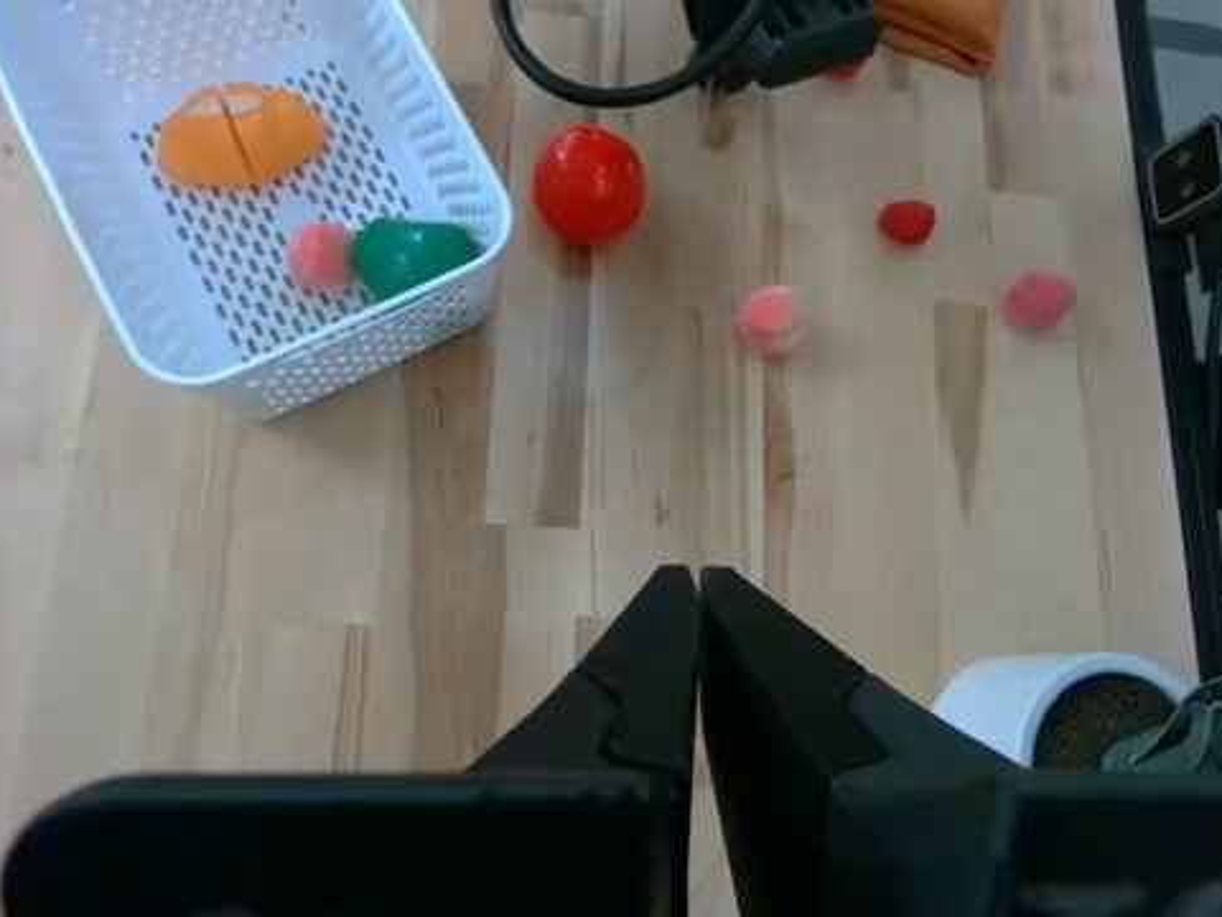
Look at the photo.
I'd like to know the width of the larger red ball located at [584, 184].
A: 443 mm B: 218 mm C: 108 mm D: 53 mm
D
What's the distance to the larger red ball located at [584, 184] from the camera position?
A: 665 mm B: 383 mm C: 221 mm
B
